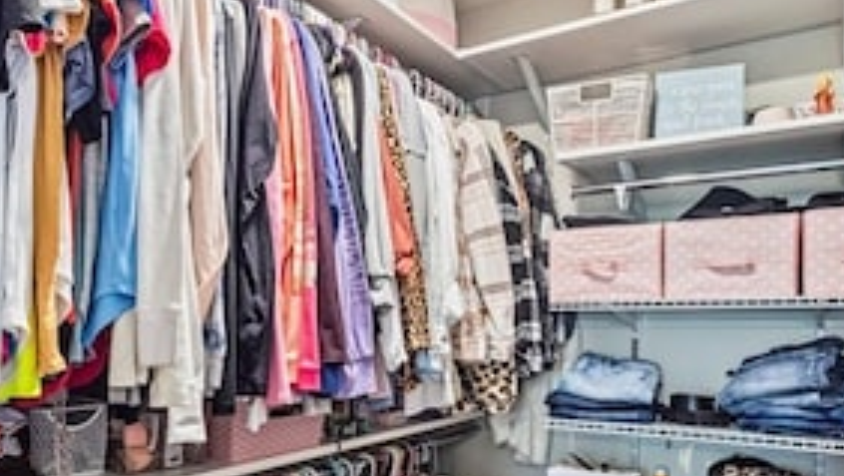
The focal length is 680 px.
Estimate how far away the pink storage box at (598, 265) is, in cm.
166.9
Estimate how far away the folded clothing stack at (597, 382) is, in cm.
175.6
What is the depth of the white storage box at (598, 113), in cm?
175.0
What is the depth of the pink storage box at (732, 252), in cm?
150.2
